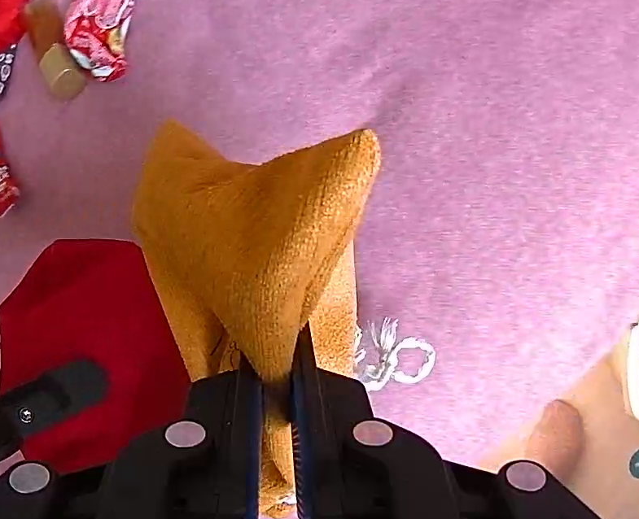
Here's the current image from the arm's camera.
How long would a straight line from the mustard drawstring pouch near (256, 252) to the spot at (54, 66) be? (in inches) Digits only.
13.0
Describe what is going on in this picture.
A black two-jaw gripper pinches a mustard-coloured cloth item above a purplish-pink surface, with red fabric and shiny wrappers to the left and part of a person's hand at the lower right.
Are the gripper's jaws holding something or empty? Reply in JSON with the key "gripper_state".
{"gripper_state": "holding something"}
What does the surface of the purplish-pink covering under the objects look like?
It looks soft and fuzzy, with a fine speckled texture and no bold pattern.
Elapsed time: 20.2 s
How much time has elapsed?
20.2 seconds
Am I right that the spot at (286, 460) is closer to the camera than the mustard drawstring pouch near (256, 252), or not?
nope
